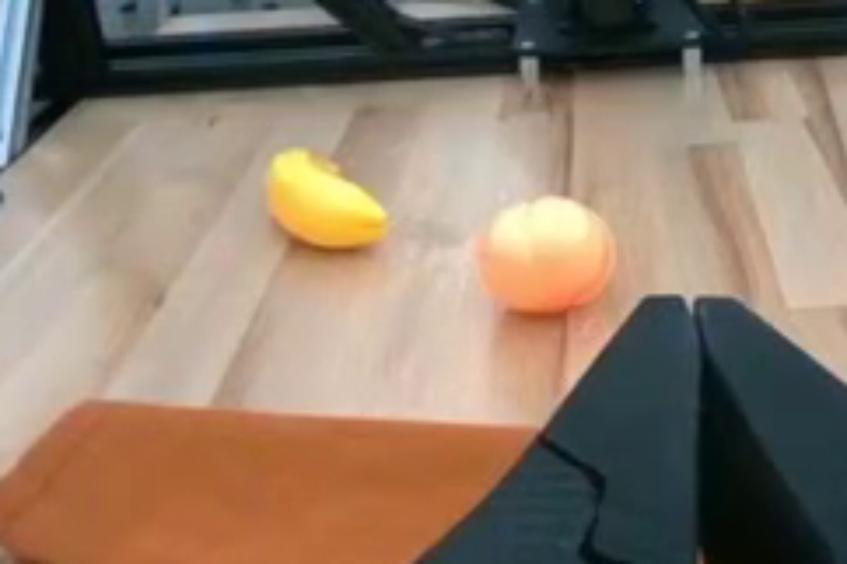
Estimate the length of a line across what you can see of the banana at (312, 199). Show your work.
True size: about 6.5 cm
Opposite edges: (269, 164), (367, 244)
Size in the image = sqrt((367 - 269)^2 + (244 - 164)^2) = 127 px
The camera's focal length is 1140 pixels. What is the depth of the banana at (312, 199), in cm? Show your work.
Depth = focal length * true size / size in the image = 1140 * 6.5 / 127 = 58.3 cm
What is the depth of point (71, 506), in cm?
36.6
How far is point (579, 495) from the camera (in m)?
0.067
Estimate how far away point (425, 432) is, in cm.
40.0
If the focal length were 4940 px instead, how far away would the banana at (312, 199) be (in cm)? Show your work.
Depth = focal length * true size / size in the image = 4940 * 6.5 / 127 = 252.8 cm
